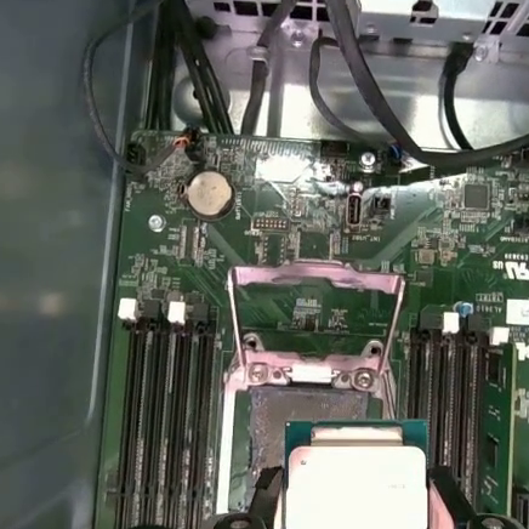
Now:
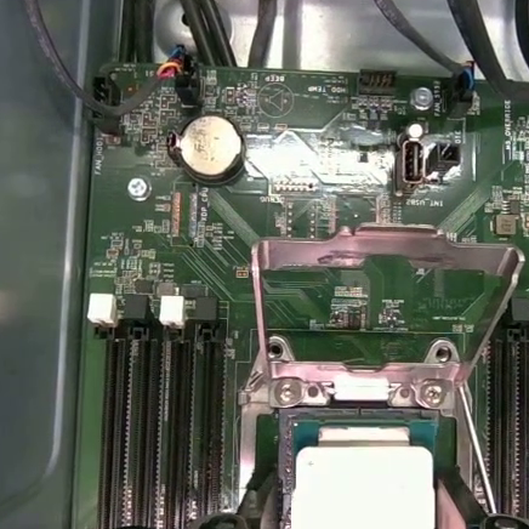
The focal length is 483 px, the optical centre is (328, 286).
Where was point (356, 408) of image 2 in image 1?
[308, 388]
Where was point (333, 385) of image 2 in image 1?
[291, 370]
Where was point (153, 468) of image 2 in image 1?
[159, 426]
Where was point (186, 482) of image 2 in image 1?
[182, 437]
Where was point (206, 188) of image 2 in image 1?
[205, 223]
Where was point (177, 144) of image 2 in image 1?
[185, 192]
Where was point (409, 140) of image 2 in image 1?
[352, 194]
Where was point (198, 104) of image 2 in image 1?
[202, 161]
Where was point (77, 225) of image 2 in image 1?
[111, 248]
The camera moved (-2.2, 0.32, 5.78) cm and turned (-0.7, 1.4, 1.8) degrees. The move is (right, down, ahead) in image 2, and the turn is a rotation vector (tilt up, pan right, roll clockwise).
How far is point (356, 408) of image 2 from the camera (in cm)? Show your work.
Match in image 1: (308, 388)
Lens distortion: small
Corrected for the turn = (308, 388) rotated by (0.7, -1.4, -1.8) degrees = (299, 383)
Parallax in x = 299 − 356 = -57 px
Pixels from centre = 299 − 328 = -29 px
Depth = (focal length × move right − pixels from centre × move ahead) ÷ parallax = (483 × (-2.2) − (-29) × 5.78) ÷ (-57) = (-1062.6 − (-167.62)) ÷ (-57) = -894.98 ÷ (-57) = 15.7 cm
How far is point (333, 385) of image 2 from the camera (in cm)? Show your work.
Match in image 1: (291, 370)
Lens distortion: small
Corrected for the turn = (291, 370) rotated by (0.7, -1.4, -1.8) degrees = (282, 365)
Parallax in x = 282 − 333 = -51 px
Pixels from centre = 282 − 328 = -46 px
Depth = (focal length × move right − pixels from centre × move ahead) ÷ parallax = (483 × (-2.2) − (-46) × 5.78) ÷ (-51) = (-1062.6 − (-265.88)) ÷ (-51) = -796.72 ÷ (-51) = 15.6 cm
